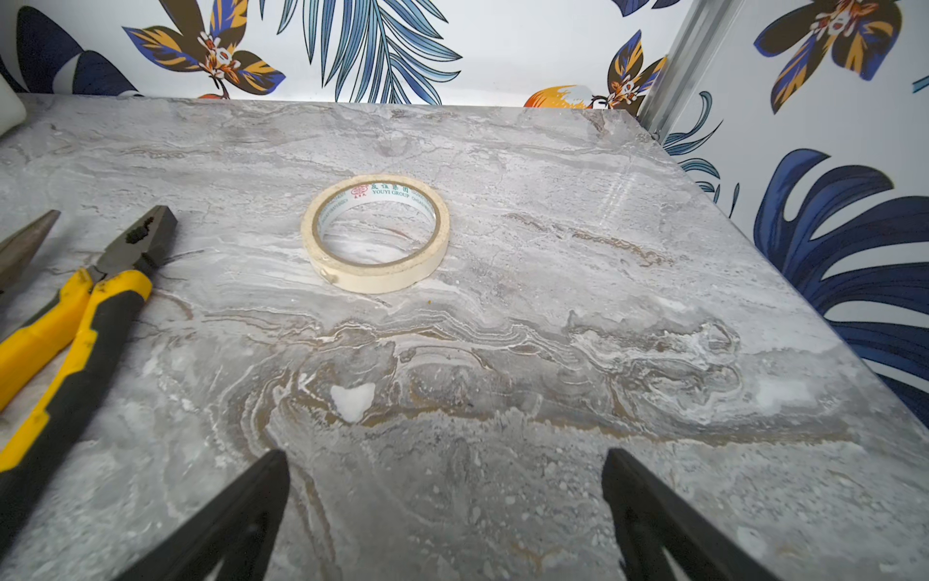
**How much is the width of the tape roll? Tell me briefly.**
9.2 cm

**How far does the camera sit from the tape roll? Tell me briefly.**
I'd say 19.2 cm.

